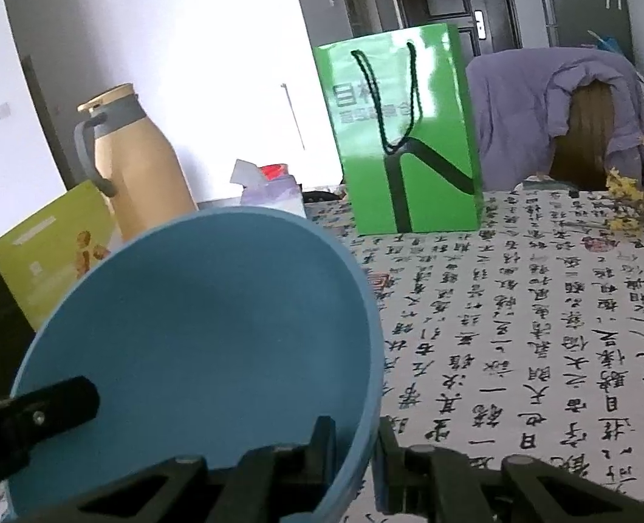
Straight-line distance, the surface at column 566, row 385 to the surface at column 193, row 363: 29 cm.
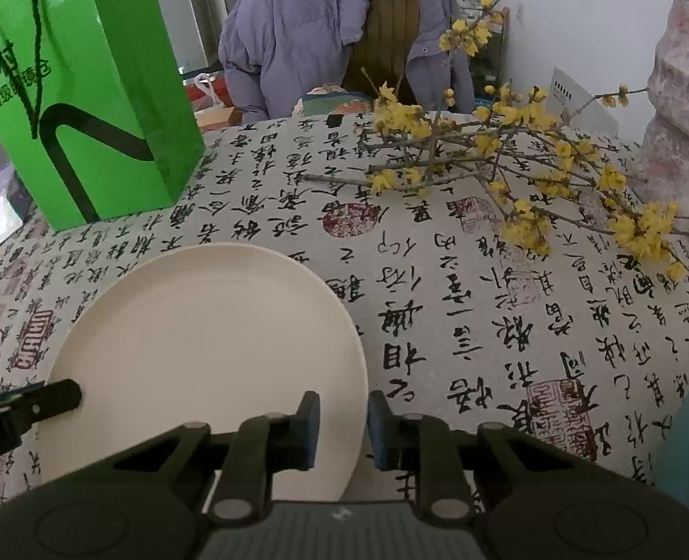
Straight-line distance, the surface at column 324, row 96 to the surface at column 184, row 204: 50 cm.
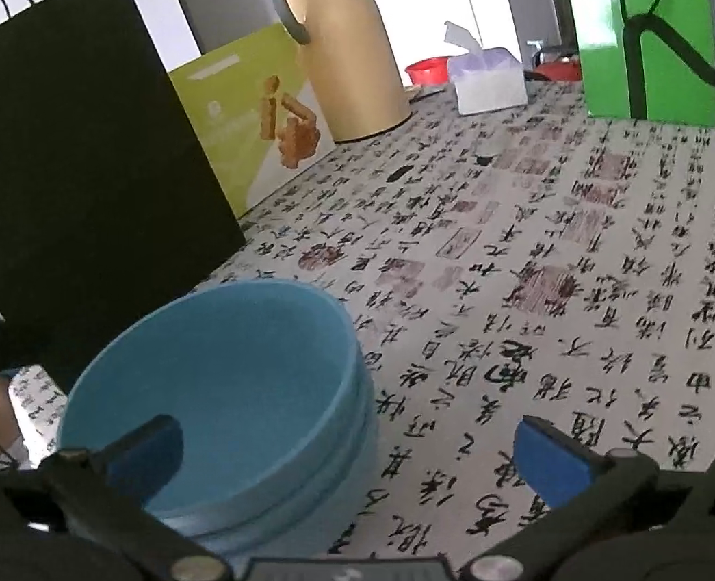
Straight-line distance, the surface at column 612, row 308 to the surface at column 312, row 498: 26 cm.
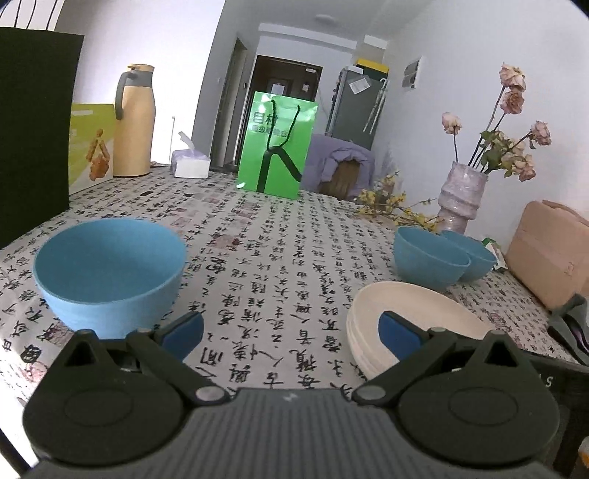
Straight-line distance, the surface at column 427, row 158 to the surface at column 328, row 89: 352 cm.
